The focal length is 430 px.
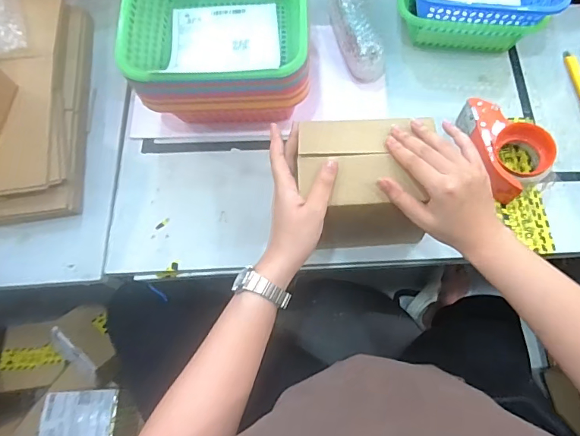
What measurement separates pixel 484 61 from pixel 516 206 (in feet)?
0.842

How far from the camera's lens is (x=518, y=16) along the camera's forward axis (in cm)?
55.5

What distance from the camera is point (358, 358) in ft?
1.228

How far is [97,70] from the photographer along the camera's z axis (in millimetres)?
708

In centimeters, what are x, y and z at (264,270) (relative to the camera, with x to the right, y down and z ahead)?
(-2.2, 4.9, 41.8)

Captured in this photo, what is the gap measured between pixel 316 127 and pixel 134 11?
11.60 inches

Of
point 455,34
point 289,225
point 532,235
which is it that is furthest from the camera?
point 455,34

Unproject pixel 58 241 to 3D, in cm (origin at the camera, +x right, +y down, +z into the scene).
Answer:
(-29.9, 3.0, 60.9)

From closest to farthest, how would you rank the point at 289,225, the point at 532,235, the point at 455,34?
the point at 289,225
the point at 532,235
the point at 455,34

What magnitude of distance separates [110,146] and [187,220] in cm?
16.5

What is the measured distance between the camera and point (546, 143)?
20.53 inches

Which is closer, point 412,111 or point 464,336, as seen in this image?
point 464,336

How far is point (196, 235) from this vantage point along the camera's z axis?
1.955 ft

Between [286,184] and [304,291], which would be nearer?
[286,184]

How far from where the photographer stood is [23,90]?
2.013 feet

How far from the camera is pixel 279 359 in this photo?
0.631 meters

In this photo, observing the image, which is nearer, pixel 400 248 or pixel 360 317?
pixel 400 248

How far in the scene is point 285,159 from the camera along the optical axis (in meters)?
0.454

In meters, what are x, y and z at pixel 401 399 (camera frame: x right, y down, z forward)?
(0.077, 0.124, 0.291)

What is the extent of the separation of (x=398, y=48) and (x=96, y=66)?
18.84 inches

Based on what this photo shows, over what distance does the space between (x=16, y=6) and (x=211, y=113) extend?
334 mm

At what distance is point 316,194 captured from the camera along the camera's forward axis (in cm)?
41.9

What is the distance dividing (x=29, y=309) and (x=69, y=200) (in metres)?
0.758
